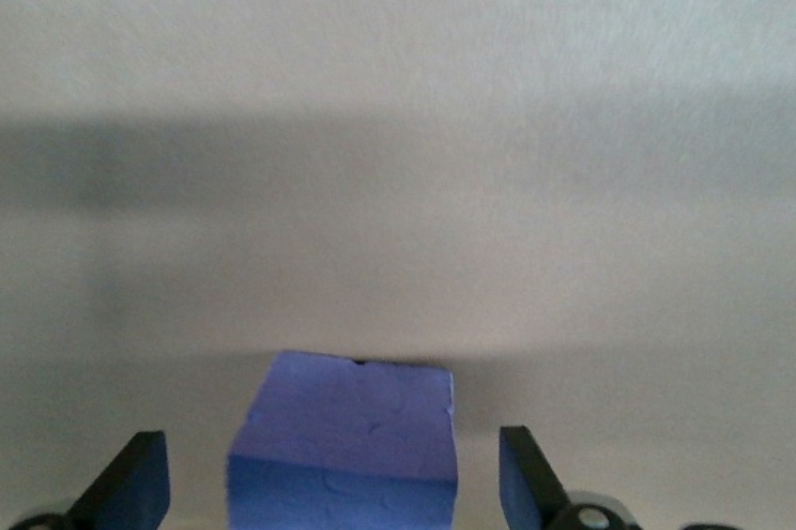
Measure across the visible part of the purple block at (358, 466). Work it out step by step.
Actual size ≈ 5.4 cm
Edges: (228, 464), (456, 468)
Size in pixels = √((456 - 228)² + (468 - 464)²) = 228 px
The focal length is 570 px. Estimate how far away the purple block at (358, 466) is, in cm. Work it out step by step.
Depth = focal length · actual size / size in pixels = 570 · 5.4 / 228 = 13.5 cm
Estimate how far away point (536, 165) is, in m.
0.171
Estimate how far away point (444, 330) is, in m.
0.186
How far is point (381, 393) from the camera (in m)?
0.170
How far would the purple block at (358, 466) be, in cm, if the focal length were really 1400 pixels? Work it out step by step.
Depth = focal length · actual size / size in pixels = 1400 · 5.4 / 228 = 33.2 cm
